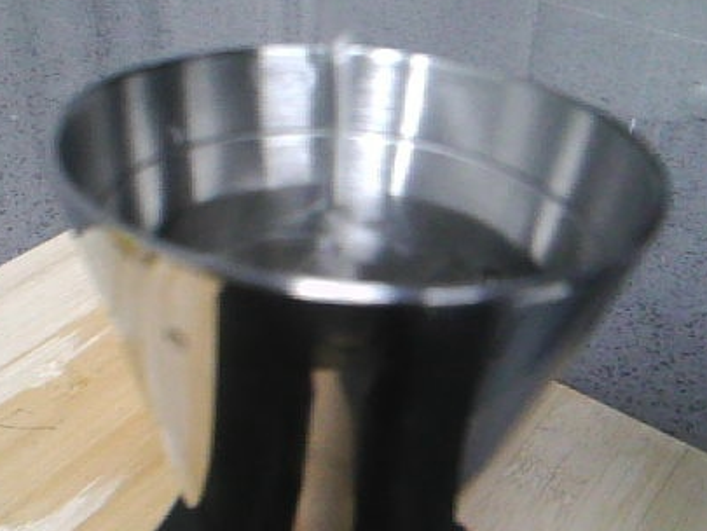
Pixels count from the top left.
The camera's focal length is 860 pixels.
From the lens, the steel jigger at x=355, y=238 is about 94 mm away.
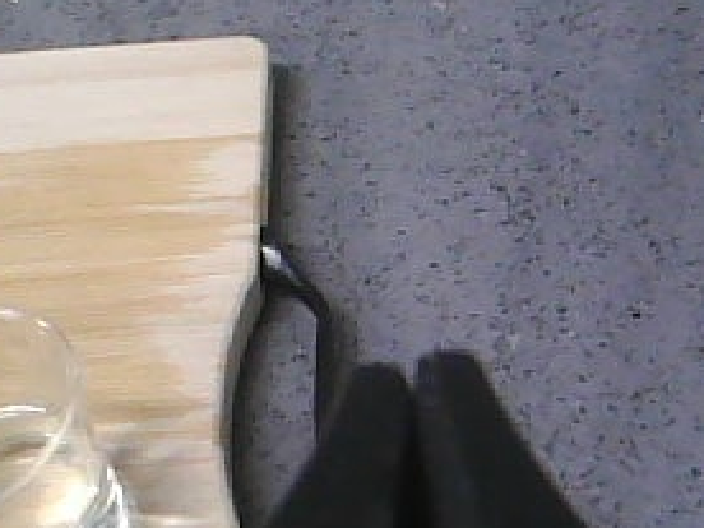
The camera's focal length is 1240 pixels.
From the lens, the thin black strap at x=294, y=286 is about 354 mm away.
